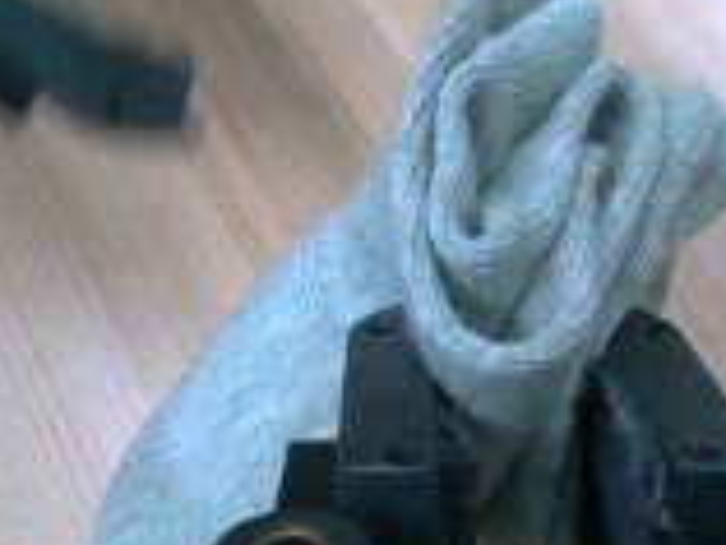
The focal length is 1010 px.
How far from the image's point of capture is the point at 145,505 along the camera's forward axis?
4.13 inches

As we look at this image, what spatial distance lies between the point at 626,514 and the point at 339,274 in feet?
0.121

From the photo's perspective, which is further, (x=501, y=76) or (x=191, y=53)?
(x=191, y=53)

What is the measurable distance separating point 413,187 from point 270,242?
84 mm

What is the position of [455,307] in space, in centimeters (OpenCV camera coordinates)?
(0.8, 0.3, 8.6)

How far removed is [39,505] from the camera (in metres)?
0.167

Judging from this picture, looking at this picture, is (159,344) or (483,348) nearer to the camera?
(483,348)

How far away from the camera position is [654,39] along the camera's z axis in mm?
156

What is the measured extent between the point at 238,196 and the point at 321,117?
0.020 meters

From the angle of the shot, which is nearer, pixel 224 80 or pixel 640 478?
pixel 640 478

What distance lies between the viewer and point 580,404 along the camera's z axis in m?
0.090

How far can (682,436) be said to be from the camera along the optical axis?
0.243 feet

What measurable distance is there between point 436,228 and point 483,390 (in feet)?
0.046

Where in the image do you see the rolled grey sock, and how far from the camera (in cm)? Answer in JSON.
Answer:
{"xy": [492, 256], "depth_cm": 8.3}

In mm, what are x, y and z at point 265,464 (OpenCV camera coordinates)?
(-9, 19, 98)

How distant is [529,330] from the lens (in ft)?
0.278

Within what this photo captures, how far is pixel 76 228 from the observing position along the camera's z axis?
18.4 centimetres

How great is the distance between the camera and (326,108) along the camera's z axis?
0.570 ft
